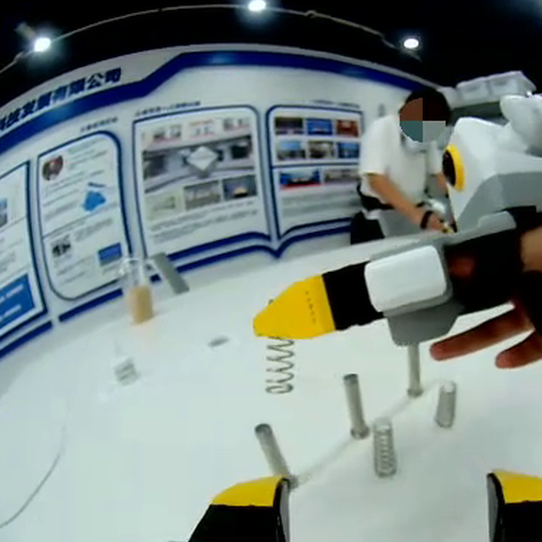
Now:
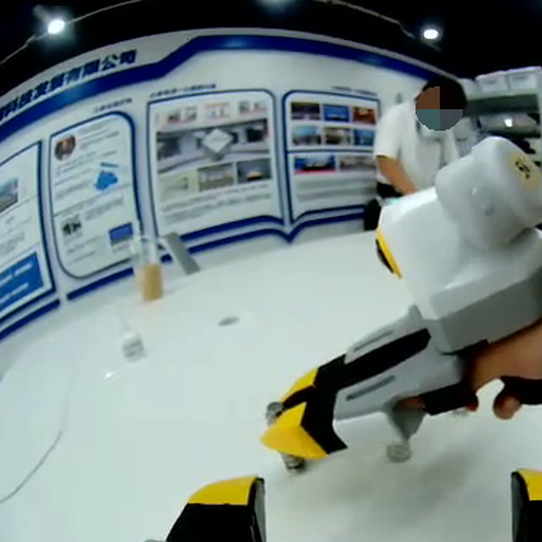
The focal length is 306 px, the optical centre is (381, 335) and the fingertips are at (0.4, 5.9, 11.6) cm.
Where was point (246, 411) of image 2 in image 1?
[236, 433]
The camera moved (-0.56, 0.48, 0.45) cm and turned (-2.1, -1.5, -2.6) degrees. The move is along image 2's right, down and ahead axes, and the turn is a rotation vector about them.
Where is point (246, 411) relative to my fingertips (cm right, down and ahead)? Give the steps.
Same point in image 1: (236, 433)
Lens distortion: too large to triangulate
Estimated depth ≈ 26.1 cm
Right of the camera ≈ -12.7 cm
Down from the camera ≈ 7.2 cm
Offset = (right, down, depth) − fingertips = (-12.7, 7.2, 26.1) − (0.4, 5.9, 11.6) = (-13.1, 1.3, 14.5) cm
Would the fingertips close on that exact spot? no
